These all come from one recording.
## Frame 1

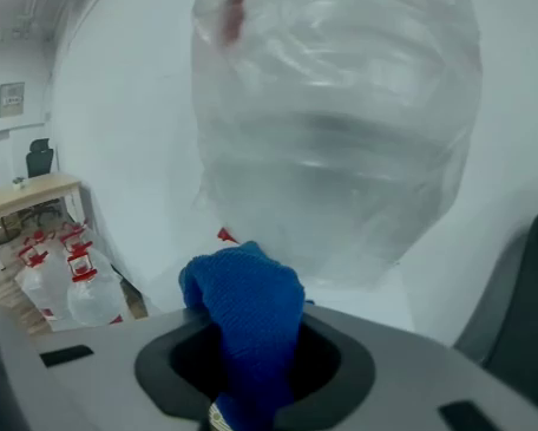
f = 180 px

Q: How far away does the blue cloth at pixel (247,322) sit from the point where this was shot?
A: 6.6 cm
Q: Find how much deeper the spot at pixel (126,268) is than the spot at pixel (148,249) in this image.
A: 23.9 cm
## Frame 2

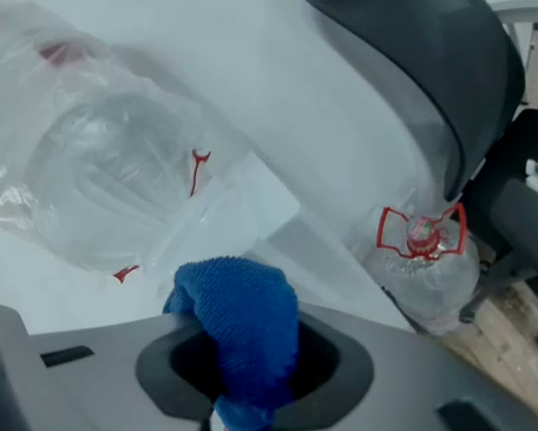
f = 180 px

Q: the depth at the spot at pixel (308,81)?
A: 30.3 cm
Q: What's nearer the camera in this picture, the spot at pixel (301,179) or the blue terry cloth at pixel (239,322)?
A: The blue terry cloth at pixel (239,322)
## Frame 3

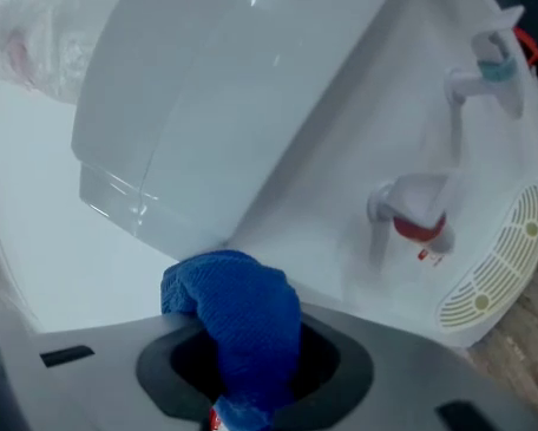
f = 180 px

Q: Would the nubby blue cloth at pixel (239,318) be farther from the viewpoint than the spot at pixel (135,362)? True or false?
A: True
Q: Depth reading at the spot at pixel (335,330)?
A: 6.9 cm
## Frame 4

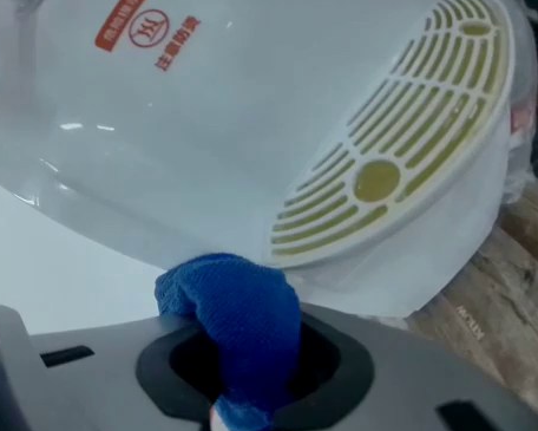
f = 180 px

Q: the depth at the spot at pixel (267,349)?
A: 6.2 cm
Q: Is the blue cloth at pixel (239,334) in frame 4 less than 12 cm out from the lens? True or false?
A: True
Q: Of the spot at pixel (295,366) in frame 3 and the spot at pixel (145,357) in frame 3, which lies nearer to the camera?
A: The spot at pixel (145,357) in frame 3
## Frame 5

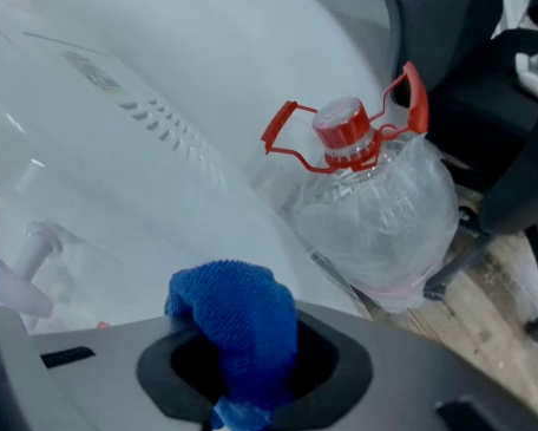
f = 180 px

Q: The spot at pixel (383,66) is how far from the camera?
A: 30.3 cm
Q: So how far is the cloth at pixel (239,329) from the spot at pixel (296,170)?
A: 35.6 cm
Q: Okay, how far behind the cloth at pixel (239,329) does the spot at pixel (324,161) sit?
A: 15.3 cm
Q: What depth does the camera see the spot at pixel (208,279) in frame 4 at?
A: 7.0 cm
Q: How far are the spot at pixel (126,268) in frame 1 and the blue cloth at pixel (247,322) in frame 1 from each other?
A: 132.2 cm
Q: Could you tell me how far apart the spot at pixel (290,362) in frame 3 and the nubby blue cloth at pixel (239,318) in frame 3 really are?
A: 3.0 cm
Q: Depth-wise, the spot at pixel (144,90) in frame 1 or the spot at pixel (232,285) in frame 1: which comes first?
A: The spot at pixel (232,285) in frame 1
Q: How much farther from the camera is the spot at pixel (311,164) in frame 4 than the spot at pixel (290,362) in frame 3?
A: 3.6 cm
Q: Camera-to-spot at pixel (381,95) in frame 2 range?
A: 34.0 cm
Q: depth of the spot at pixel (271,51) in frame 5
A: 24.5 cm
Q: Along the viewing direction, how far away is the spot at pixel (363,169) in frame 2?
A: 40.8 cm
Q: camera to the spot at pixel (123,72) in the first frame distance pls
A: 47.1 cm
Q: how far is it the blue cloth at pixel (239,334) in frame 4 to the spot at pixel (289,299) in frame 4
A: 2.7 cm
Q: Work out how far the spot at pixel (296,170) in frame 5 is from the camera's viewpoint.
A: 38.1 cm
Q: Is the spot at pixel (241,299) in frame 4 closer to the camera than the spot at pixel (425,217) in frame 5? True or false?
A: True
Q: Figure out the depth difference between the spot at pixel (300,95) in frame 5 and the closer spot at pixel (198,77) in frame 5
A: 6.6 cm
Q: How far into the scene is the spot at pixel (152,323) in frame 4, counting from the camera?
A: 6.4 cm
